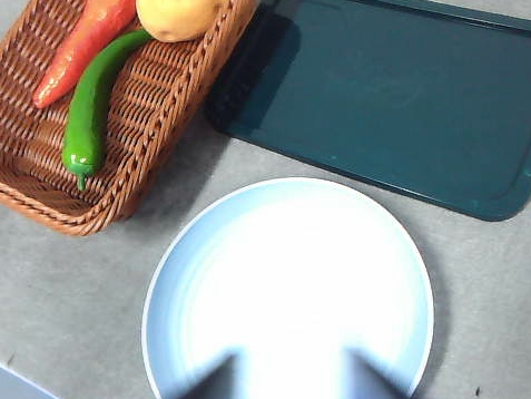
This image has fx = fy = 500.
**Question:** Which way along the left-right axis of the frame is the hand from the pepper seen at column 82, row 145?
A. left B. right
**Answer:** B

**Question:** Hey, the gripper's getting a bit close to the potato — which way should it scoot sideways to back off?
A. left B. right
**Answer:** B

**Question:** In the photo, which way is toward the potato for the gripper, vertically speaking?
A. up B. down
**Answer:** A

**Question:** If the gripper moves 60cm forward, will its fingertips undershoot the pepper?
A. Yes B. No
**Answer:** B

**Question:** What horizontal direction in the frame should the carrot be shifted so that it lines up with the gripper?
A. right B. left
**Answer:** A

